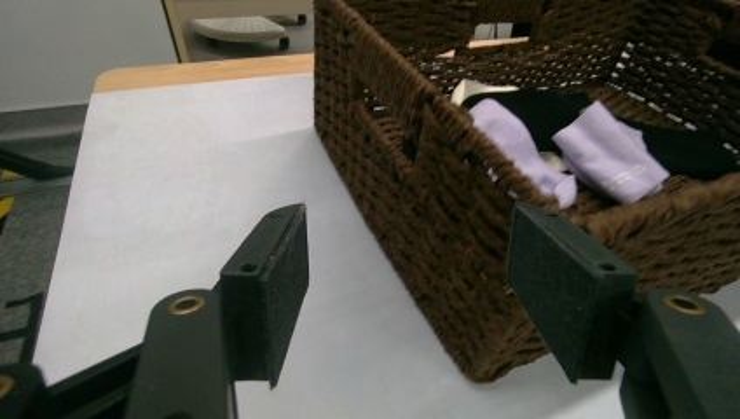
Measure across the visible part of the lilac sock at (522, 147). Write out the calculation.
Physical size ≈ 10.6 cm
Edge pixels: (478, 103), (573, 198)
Apparent size = √((573 - 478)² + (198 - 103)²) = 134 px
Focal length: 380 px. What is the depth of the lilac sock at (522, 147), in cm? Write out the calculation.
Depth = focal length · physical size / apparent size = 380 · 10.6 / 134 = 30.1 cm
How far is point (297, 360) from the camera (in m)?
0.20
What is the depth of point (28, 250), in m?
0.95
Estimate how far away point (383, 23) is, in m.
0.31
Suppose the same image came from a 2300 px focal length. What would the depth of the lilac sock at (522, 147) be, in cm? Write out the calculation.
Depth = focal length · physical size / apparent size = 2300 · 10.6 / 134 = 181.9 cm
